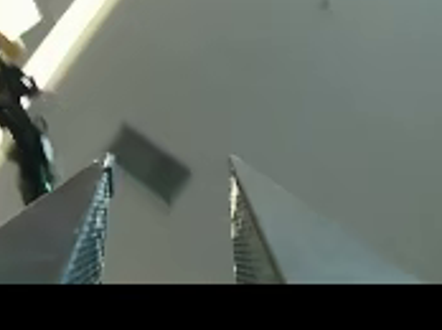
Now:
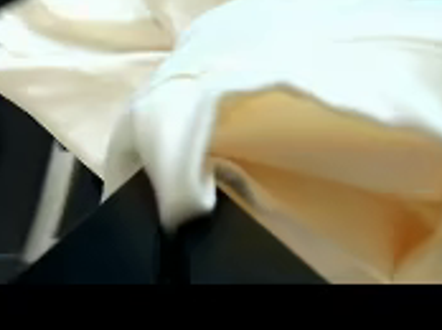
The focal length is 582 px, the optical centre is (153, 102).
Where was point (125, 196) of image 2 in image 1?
on the gripper
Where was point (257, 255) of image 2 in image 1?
on the gripper
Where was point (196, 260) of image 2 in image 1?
on the gripper
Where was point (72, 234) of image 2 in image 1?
on the gripper
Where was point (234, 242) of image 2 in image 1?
on the gripper
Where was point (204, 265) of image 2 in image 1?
on the gripper
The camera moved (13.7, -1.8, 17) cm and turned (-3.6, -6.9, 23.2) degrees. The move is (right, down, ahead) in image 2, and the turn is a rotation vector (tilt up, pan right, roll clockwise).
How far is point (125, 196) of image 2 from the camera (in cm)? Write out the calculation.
Same point in image 1: it moves with the camera, so can't triangulate
Depth ≈ 13.4 cm
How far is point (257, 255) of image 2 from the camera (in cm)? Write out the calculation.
Same point in image 1: it moves with the camera, so can't triangulate
Depth ≈ 10.8 cm
